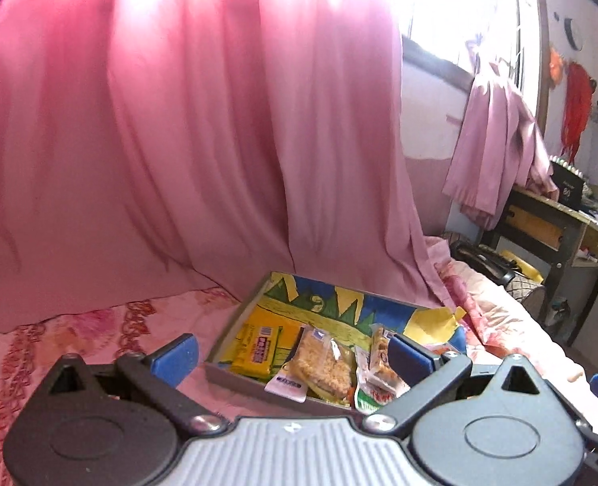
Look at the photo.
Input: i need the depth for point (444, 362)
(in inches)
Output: 3.7
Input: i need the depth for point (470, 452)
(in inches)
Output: 1.6
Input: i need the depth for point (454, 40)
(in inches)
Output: 26.2
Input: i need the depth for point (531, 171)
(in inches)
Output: 26.7
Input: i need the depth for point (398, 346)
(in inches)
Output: 5.0
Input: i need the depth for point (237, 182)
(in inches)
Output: 20.9
